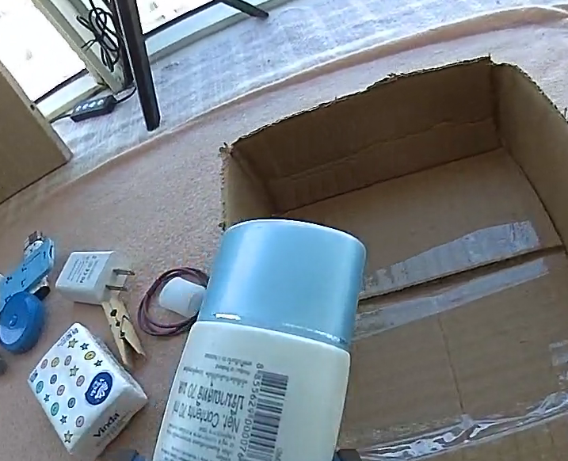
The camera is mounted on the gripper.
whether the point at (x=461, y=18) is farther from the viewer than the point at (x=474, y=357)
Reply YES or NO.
YES.
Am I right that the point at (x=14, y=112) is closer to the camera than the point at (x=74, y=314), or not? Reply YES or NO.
NO.
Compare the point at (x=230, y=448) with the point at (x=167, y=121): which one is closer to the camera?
The point at (x=230, y=448).
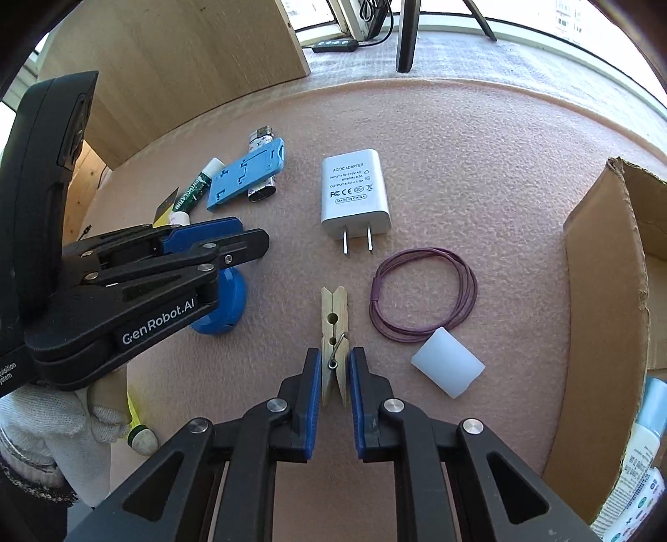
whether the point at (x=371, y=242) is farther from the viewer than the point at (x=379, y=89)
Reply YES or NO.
NO.
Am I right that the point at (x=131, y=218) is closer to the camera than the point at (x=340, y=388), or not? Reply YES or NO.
NO.
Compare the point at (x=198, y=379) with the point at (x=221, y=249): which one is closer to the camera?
The point at (x=221, y=249).
